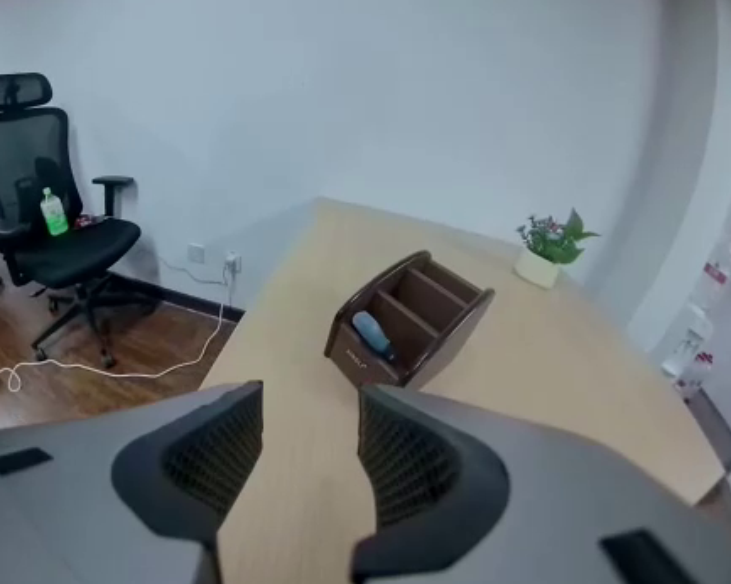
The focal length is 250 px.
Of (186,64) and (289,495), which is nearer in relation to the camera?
(289,495)

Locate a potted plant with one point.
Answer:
[552, 242]

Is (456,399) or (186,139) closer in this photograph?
(456,399)

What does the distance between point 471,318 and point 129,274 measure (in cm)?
160.3

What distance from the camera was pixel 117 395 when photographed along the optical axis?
0.672 m

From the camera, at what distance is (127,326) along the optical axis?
3.022 feet

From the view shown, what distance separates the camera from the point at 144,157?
0.716 metres

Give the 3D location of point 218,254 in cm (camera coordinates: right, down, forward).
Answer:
(-64.1, -15.8, 98.9)

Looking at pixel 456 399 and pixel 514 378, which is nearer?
pixel 456 399

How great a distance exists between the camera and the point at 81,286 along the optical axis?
29.16 inches

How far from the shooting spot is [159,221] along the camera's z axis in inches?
34.82

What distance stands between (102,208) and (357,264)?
4.446ft

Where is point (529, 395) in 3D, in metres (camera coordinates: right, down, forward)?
(0.225, 0.143, 0.324)

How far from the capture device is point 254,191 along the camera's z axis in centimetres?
84.5

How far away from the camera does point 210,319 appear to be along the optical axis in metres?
1.161

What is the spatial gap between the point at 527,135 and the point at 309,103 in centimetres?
76.5

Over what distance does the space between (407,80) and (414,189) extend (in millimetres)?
368

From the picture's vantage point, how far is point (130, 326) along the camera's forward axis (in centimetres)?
92.8
